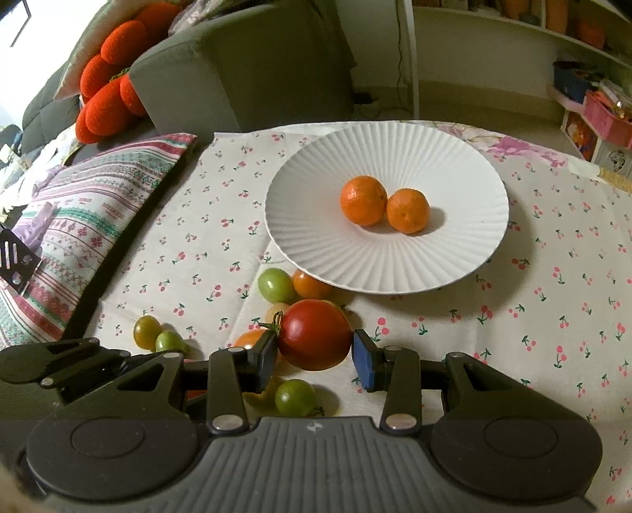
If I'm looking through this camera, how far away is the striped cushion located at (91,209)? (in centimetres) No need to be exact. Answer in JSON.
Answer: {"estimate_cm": 31}
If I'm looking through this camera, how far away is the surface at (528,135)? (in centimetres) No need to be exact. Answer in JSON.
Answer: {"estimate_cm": 83}
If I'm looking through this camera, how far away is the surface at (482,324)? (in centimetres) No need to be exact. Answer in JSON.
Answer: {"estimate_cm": 20}
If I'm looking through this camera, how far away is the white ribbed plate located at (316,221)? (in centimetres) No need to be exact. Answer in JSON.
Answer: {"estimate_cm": 26}
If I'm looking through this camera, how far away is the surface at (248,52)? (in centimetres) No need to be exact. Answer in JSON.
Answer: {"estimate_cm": 37}
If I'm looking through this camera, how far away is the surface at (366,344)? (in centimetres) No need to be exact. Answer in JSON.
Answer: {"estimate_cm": 11}
